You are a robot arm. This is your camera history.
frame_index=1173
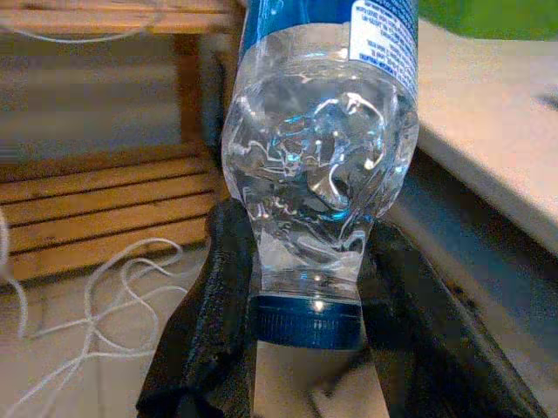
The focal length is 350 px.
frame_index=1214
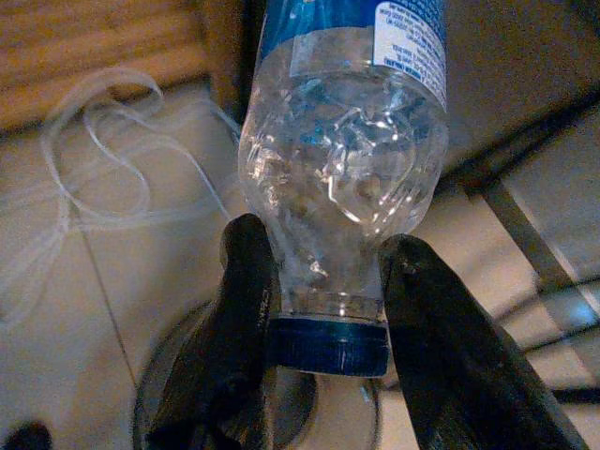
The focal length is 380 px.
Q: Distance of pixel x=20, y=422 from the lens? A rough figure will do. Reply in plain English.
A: It's 58 centimeters away.
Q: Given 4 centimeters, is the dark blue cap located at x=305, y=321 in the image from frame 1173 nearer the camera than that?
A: no
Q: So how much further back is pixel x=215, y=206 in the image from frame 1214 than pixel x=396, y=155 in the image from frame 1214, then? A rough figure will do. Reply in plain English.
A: Pixel x=215, y=206 in the image from frame 1214 is 62 centimeters farther back.
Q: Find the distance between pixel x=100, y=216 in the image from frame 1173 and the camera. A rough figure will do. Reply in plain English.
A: The depth is 86 centimeters.
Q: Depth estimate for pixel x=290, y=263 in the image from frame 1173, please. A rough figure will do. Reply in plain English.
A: I'd estimate 9 centimeters.
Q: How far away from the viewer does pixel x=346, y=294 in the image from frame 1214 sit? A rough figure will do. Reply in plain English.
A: 9 centimeters or so.
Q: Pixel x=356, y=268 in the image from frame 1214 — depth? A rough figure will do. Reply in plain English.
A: 10 centimeters, roughly.
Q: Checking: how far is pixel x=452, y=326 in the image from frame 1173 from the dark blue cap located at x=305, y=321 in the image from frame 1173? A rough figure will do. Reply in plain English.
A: They're about 3 centimeters apart.
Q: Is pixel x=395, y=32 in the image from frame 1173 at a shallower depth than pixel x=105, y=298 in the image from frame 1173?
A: yes
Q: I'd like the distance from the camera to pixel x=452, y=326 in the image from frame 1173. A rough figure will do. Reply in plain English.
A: Roughly 6 centimeters from the viewpoint.
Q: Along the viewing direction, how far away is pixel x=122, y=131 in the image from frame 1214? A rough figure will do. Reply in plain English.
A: Approximately 75 centimeters.
